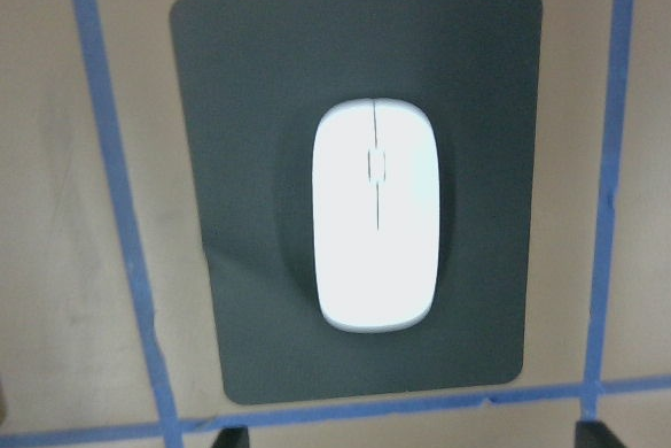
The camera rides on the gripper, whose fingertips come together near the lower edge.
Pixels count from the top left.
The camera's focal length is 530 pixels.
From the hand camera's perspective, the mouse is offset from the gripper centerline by 7 cm up.
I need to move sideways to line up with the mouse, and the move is 1 cm left.
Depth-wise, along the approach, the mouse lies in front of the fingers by 9 cm.
